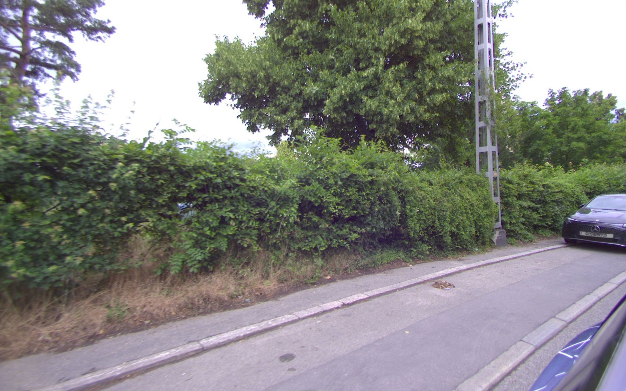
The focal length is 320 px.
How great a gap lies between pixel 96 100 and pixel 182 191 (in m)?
1.37

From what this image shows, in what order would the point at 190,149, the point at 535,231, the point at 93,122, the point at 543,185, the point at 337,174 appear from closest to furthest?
the point at 93,122
the point at 190,149
the point at 337,174
the point at 543,185
the point at 535,231

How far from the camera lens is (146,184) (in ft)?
12.2

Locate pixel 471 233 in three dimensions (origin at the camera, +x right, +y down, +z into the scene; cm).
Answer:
(371, 91, 739)

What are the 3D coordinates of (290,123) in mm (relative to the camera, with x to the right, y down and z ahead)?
(-529, -1915, 9462)

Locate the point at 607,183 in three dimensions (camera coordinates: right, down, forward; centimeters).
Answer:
(1131, -29, 1225)

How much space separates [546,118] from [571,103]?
3.47m

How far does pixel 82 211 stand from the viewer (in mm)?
3324

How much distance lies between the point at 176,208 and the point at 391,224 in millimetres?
3912

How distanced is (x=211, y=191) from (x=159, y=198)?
26.2 inches

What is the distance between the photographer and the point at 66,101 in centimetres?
326

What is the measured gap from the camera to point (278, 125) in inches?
376

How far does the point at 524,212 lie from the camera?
9.26 m

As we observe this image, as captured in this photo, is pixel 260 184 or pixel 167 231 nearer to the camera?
pixel 167 231

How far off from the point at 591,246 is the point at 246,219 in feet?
31.0

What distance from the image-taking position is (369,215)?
5.79m

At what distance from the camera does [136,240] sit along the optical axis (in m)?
4.01

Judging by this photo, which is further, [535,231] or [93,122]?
[535,231]

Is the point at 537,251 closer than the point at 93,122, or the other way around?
the point at 93,122

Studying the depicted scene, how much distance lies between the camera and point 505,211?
29.8 ft

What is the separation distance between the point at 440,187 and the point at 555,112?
2279 cm

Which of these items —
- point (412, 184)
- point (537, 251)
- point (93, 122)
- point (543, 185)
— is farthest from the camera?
point (543, 185)

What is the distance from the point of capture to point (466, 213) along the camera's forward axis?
714 centimetres
